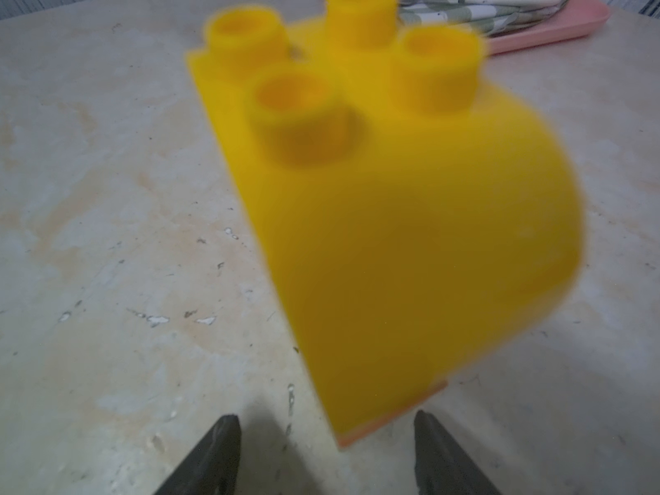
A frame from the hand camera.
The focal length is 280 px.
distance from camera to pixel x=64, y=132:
19.9 cm
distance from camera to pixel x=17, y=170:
17.7 cm
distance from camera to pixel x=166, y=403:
10.0 cm
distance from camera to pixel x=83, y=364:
11.0 cm
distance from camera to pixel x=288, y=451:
8.8 cm
